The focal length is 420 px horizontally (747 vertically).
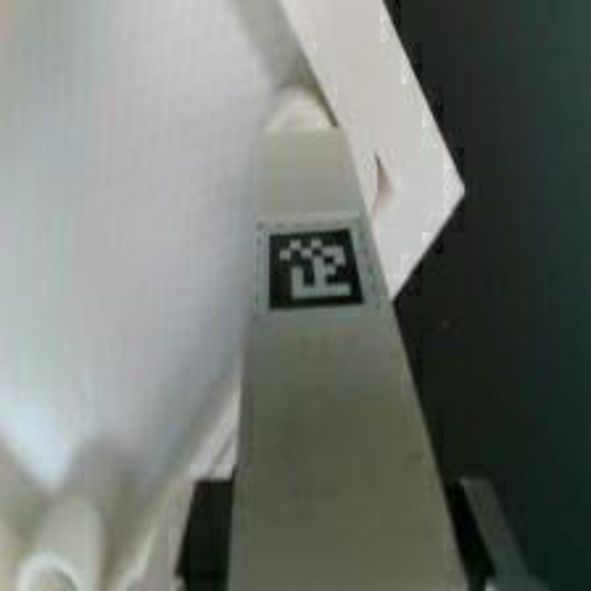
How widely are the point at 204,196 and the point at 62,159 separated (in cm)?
6.1

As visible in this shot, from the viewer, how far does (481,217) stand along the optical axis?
7.87 inches

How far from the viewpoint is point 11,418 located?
8.15 inches

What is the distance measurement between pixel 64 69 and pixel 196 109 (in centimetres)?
5.4

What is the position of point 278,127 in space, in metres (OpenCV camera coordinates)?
(-0.009, -0.037, 0.166)

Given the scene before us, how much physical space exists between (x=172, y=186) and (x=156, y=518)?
3.50 inches

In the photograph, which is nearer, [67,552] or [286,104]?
[286,104]

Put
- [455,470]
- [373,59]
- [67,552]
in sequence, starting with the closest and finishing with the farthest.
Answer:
[373,59] < [67,552] < [455,470]

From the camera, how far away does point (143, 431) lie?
21.3 cm

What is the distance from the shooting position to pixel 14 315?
195 mm

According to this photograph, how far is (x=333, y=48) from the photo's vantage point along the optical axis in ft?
0.499

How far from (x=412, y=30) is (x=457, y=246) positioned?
0.062 metres

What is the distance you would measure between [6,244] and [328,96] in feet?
0.490

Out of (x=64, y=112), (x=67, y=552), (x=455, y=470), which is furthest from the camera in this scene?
(x=455, y=470)

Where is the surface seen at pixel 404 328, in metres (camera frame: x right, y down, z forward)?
(0.053, 0.011, 0.210)

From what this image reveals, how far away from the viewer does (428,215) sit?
0.551 ft

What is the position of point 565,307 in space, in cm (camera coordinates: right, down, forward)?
(13.5, 0.5, 21.3)

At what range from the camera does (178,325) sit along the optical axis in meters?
0.202

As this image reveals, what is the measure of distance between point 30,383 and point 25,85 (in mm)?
81

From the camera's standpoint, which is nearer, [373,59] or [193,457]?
[373,59]

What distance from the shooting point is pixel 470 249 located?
203mm

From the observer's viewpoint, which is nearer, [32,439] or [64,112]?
[64,112]

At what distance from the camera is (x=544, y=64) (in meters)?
0.186
